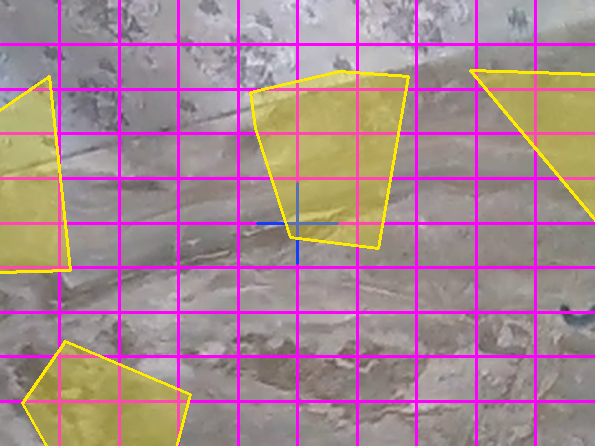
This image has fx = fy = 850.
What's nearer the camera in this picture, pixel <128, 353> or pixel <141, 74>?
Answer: pixel <128, 353>
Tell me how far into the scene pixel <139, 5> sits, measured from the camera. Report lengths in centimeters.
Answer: 54.8 cm
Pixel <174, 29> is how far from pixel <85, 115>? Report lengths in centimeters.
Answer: 11.0 cm
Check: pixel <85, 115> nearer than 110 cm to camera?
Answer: yes
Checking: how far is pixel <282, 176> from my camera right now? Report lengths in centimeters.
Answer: 54.0 cm
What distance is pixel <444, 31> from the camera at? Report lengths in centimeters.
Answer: 52.4 cm
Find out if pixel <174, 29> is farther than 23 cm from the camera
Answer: yes
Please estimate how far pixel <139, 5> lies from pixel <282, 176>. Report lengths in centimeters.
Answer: 13.1 cm
